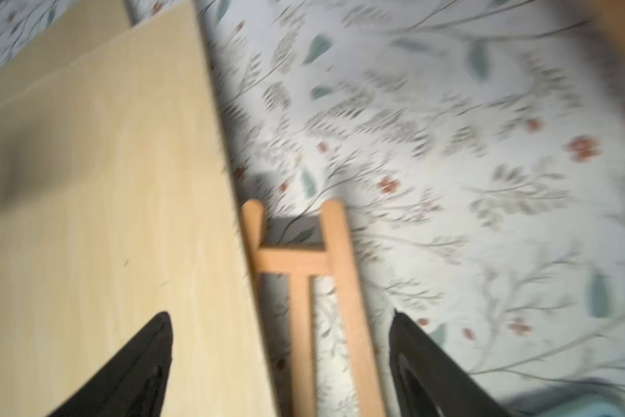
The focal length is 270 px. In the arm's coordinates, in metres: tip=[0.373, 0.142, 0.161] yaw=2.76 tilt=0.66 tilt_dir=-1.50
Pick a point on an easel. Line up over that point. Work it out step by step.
Easel: at (305, 262)
Going straight down, the gripper lands at: (335, 265)
Offset right in the picture ≈ -0.025 m
Offset up in the picture ≈ 0.000 m
Picture right, in the arm's axes = (cos(yaw), sin(yaw)) = (cos(2.76), sin(2.76)) = (-0.928, 0.372)
Picture up, in the arm's axes = (-sin(yaw), cos(yaw)) = (-0.372, -0.928)
Move = offset right × picture right + offset up × picture up = -0.025 × (-0.928, 0.372) + 0.000 × (-0.372, -0.928) = (0.023, -0.009) m
Target = tip + move = (0.373, 0.142) + (0.023, -0.009) = (0.396, 0.133) m
Length of the move = √(0.023² + (-0.009)²) = 0.025 m
Lined up to begin with (within 0.02 m)? 0.025 ≥ 0.02, so no
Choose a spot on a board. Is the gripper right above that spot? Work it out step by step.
Board: at (101, 202)
Going straight down, the gripper lands at: (335, 265)
Offset right in the picture ≈ -0.232 m
Offset up in the picture ≈ 0.045 m
Picture right, in the arm's axes = (cos(yaw), sin(yaw)) = (cos(2.76), sin(2.76)) = (-0.928, 0.372)
Picture up, in the arm's axes = (-sin(yaw), cos(yaw)) = (-0.372, -0.928)
Move = offset right × picture right + offset up × picture up = -0.232 × (-0.928, 0.372) + 0.045 × (-0.372, -0.928) = (0.199, -0.128) m
Target = tip + move = (0.373, 0.142) + (0.199, -0.128) = (0.572, 0.014) m
Length of the move = √(0.199² + (-0.128)²) = 0.237 m
Lined up (within 0.02 m)? 0.237 ≥ 0.02, so no
